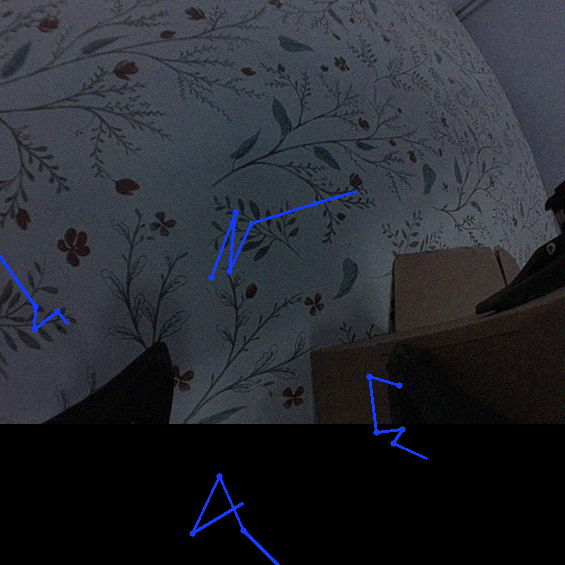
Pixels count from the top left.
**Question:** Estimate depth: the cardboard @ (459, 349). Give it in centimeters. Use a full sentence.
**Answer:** The picture puts the cardboard @ (459, 349) at a depth of 7.3 centimeters.

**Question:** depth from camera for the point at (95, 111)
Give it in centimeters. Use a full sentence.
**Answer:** Measured from the camera, the point at (95, 111) is 13.7 centimeters away.

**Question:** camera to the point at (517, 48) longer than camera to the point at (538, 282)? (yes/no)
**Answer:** yes

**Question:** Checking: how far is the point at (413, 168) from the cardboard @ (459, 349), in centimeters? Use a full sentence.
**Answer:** As the crow flies, the point at (413, 168) to the cardboard @ (459, 349) is 19.1 centimeters.

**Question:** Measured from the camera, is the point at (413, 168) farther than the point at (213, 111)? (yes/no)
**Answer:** yes

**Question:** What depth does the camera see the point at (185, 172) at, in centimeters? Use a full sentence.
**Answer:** The camera's distance to the point at (185, 172) comes out to 15.2 centimeters.

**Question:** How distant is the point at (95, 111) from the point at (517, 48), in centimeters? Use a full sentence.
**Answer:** The actual distance between the point at (517, 48) and the point at (95, 111) is close to 77.0 centimeters.

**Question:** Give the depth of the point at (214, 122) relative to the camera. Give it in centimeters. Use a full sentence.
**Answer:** Measured from the camera, the point at (214, 122) is 16.8 centimeters away.

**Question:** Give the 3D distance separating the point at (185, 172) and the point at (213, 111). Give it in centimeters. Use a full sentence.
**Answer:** Measured point to point, the point at (185, 172) and the point at (213, 111) are 4.3 centimeters apart.

